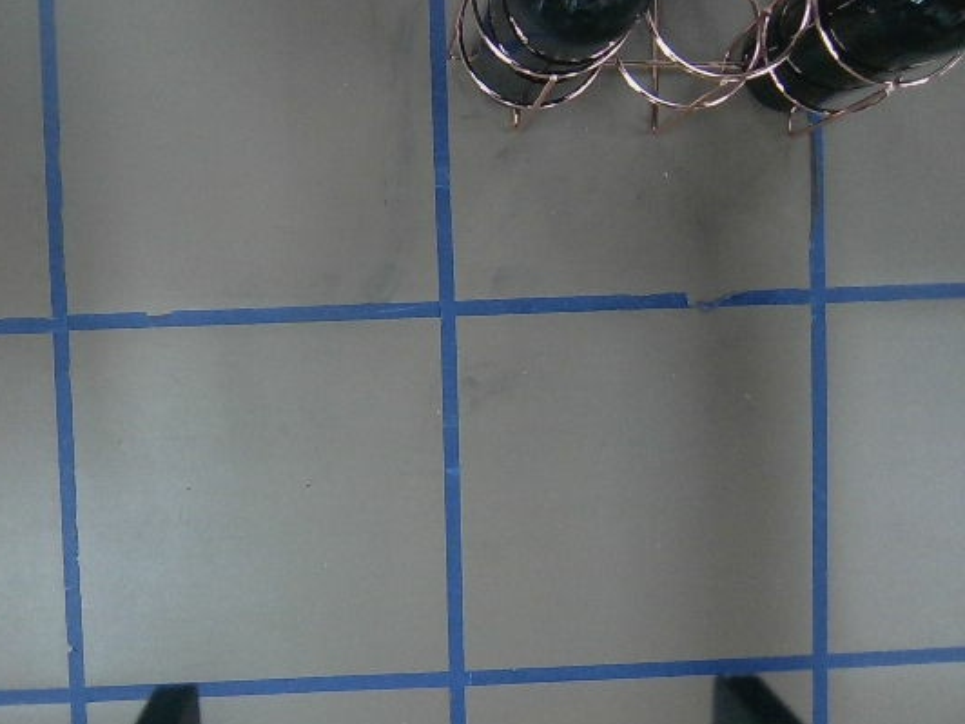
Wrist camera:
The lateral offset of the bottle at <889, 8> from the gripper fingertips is 8 in to the right.
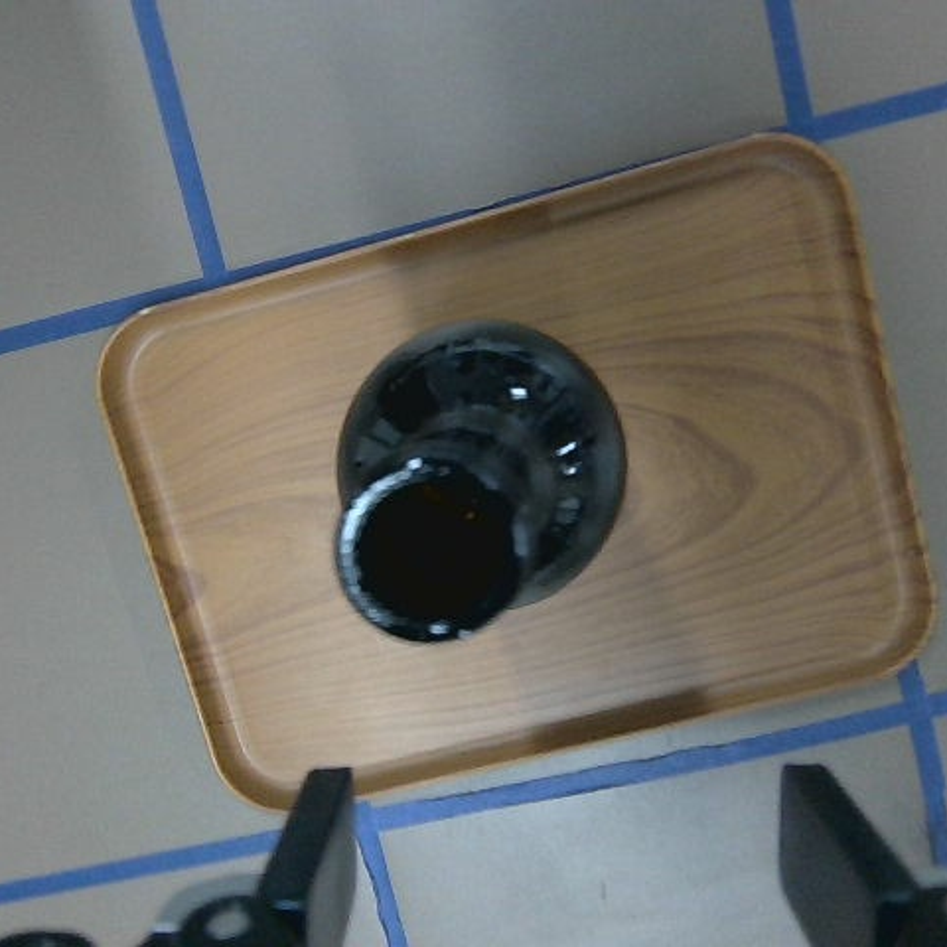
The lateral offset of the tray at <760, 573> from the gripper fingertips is 4 in to the right.
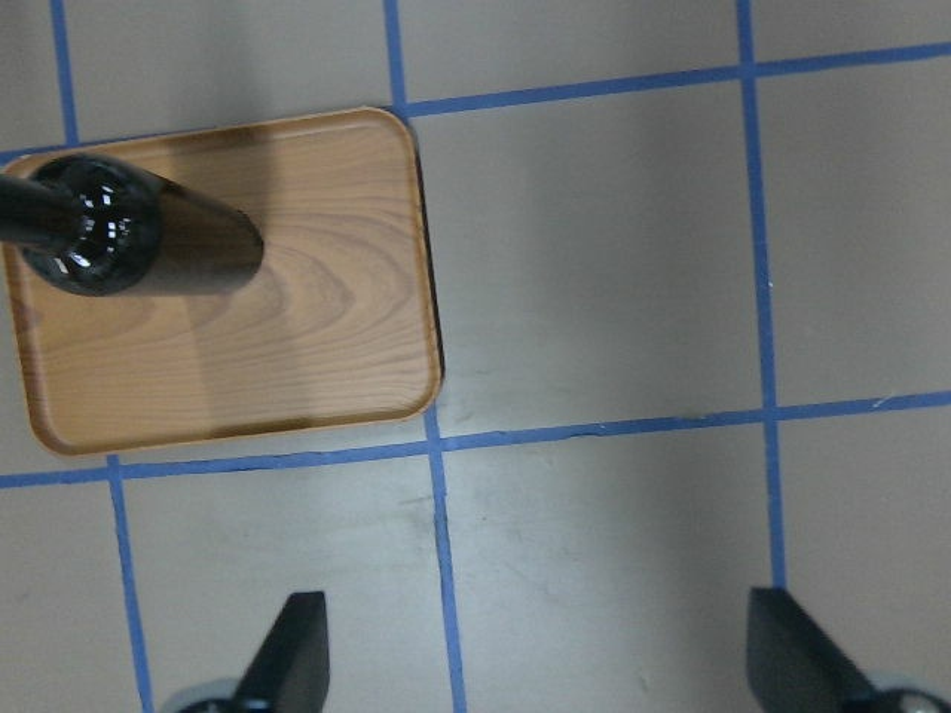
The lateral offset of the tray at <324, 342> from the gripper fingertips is 5 in to the left.
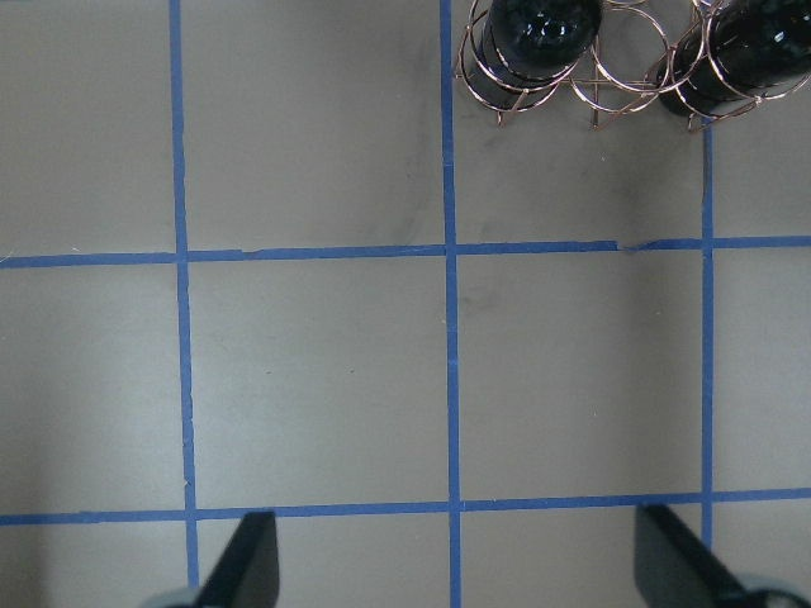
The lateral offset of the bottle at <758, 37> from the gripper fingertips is 8 in to the right.
